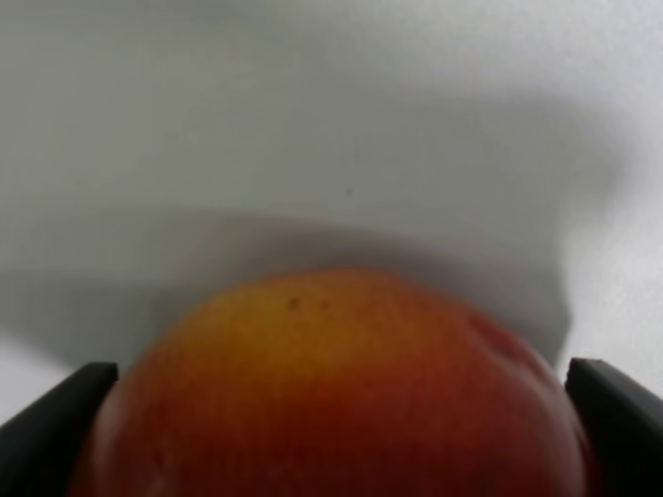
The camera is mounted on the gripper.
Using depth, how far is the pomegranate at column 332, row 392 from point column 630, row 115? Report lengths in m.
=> 0.071 meters
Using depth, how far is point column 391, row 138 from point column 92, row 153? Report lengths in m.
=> 0.053 meters
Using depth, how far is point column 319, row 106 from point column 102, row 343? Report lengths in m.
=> 0.067 meters
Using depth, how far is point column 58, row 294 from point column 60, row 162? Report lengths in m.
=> 0.028 meters
